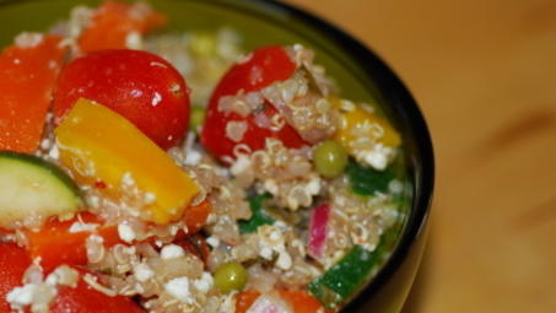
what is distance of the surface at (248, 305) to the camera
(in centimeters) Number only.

29.7

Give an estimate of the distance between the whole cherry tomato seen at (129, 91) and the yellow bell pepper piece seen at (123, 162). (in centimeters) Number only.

2.2

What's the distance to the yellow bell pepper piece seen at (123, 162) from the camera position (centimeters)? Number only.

28.7

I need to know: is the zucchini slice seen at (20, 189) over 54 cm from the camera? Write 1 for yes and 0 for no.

0

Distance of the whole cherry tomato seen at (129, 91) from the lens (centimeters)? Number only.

30.3

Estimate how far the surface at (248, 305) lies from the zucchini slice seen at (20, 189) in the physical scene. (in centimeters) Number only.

4.8

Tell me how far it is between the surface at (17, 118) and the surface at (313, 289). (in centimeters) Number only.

6.7

